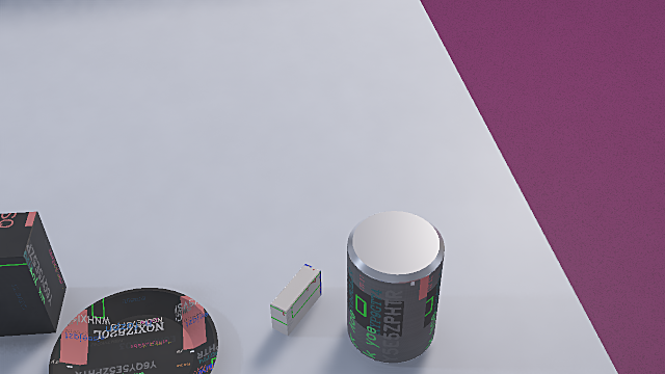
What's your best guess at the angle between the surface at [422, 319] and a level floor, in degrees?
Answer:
90
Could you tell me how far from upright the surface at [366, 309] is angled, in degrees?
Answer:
0
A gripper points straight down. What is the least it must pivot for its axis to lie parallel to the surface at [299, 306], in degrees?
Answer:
0
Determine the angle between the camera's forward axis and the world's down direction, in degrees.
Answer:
47
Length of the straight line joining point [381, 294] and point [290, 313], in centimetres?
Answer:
10.3
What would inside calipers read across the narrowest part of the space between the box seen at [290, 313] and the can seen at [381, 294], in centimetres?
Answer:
3.4
